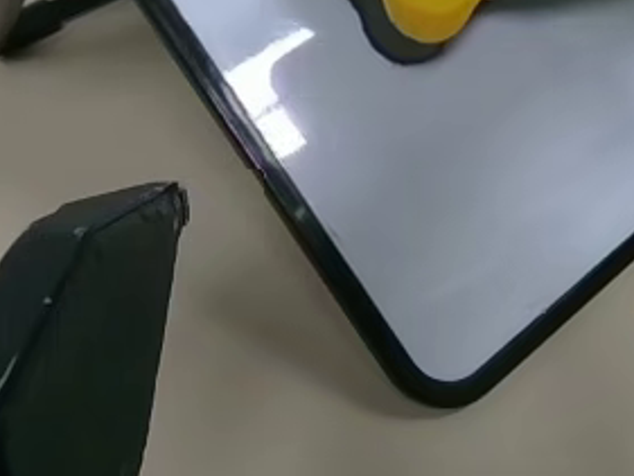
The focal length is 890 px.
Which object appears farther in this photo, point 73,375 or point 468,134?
point 468,134

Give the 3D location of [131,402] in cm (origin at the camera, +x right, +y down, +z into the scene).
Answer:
(-1.7, 1.5, 8.9)

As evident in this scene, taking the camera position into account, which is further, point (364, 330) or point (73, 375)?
point (364, 330)

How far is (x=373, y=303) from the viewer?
0.171m

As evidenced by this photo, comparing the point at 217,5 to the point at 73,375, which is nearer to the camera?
the point at 73,375

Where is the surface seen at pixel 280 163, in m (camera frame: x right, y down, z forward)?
(-0.007, -0.014, 0.171)

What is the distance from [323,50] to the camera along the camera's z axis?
17.8 centimetres

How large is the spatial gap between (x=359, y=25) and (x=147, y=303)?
0.103 m

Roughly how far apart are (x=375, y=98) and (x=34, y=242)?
0.110m

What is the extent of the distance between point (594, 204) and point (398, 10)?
0.200 ft

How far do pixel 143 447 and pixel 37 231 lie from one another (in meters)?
0.026

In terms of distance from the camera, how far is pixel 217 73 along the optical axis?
0.562ft

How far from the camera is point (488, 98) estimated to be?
0.185m

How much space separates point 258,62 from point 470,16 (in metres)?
0.048

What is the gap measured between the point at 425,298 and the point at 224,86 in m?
0.056

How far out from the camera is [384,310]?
171 mm

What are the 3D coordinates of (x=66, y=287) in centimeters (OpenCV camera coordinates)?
(-2.0, 0.4, 7.3)

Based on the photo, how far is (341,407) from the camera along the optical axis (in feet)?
0.631

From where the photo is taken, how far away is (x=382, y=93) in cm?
17.9

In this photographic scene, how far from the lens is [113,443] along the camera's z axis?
0.084 m

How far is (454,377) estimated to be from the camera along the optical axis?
0.173 m
